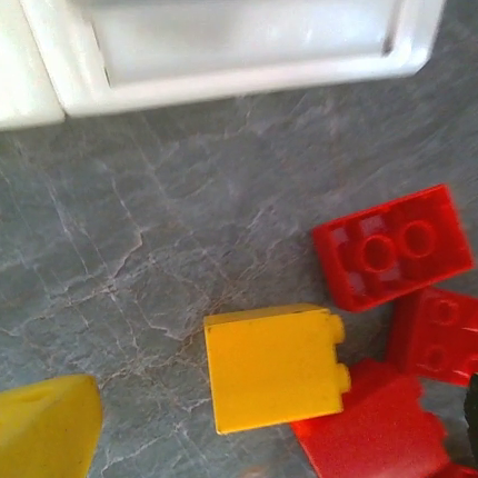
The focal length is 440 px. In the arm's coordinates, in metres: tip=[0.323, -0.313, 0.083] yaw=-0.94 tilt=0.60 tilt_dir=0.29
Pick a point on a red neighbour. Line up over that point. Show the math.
Red neighbour: pixel (372, 439)
Spot straight below the gripper: (252, 364)
Gap right in the image ≈ 0.037 m
Gap up in the image ≈ -0.024 m
Image right, in the arm's axes = (cos(yaw), sin(yaw)) = (cos(-0.94), sin(-0.94)) = (0.590, -0.808)
Image up, in the arm's axes = (-sin(yaw), cos(yaw)) = (0.808, 0.590)
Move = gap right · image right + gap up · image up = 0.037 · (0.590, -0.808) + (-0.024) · (0.808, 0.590) = (0.002, -0.044) m
New position = tip + move = (0.323, -0.313) + (0.002, -0.044) = (0.325, -0.357) m
Length of the move = √(0.002² + (-0.044)²) = 0.044 m
Lined up already (within 0.02 m)? 0.044 ≥ 0.02, so no
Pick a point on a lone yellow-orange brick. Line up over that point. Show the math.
Lone yellow-orange brick: pixel (272, 368)
Spot straight below the gripper: (252, 364)
Gap right in the image ≈ 0.006 m
Gap up in the image ≈ -0.001 m
Image right, in the arm's axes = (cos(yaw), sin(yaw)) = (cos(-0.94), sin(-0.94)) = (0.590, -0.808)
Image up, in the arm's axes = (-sin(yaw), cos(yaw)) = (0.808, 0.590)
Move = gap right · image right + gap up · image up = 0.006 · (0.590, -0.808) + (-0.001) · (0.808, 0.590) = (0.003, -0.005) m
New position = tip + move = (0.323, -0.313) + (0.003, -0.005) = (0.326, -0.318) m
Length of the move = √(0.003² + (-0.005)²) = 0.006 m
Lined up already (within 0.02 m)? 0.006 < 0.02, so yes
